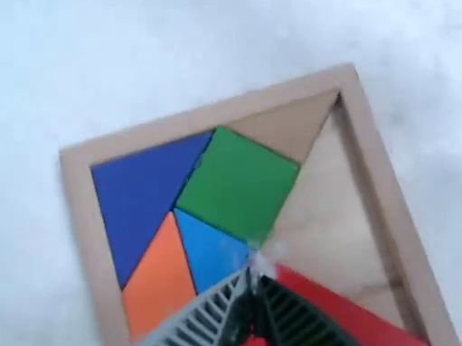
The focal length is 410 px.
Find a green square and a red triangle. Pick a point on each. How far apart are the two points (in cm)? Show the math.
Green square: pixel (240, 186), depth ≈ 13.7 cm
Red triangle: pixel (384, 340), depth ≈ 13.3 cm
Gap across the image ≈ 6.9 cm
Depth gap = 13.7 − 13.3 = 0.4 cm
Total distance = √(gap across the image² + depth gap²) = √(6.9² + 0.4²) = 6.9 cm
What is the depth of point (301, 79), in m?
0.148
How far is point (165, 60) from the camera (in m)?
0.158
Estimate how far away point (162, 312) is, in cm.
13.3
